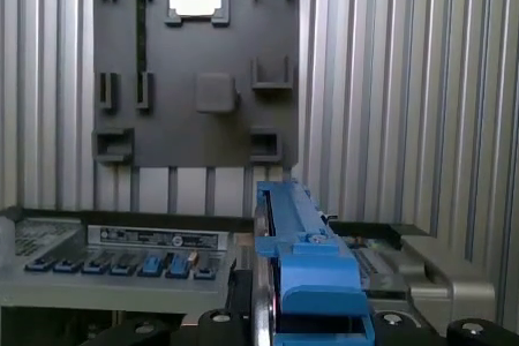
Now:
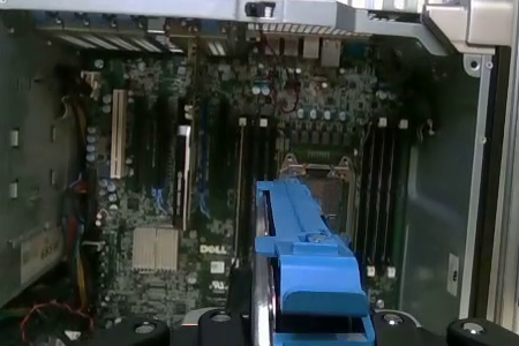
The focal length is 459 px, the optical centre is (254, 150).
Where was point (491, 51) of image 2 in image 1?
hidden
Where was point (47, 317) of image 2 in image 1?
out of view
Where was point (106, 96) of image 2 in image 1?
hidden
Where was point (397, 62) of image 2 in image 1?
hidden
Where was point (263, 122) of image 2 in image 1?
hidden
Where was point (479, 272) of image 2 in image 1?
out of view
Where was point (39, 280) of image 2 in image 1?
out of view
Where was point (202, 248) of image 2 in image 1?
out of view
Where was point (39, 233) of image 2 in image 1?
out of view
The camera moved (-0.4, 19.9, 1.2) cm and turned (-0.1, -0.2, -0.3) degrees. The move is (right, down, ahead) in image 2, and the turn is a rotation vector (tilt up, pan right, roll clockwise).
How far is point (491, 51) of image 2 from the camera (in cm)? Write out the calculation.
Same point in image 1: hidden, so can't triangulate
Estimated depth ≈ 31.6 cm
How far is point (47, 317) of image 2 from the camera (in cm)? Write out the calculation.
Same point in image 1: out of view, so can't triangulate
Estimated depth ≈ 39.8 cm
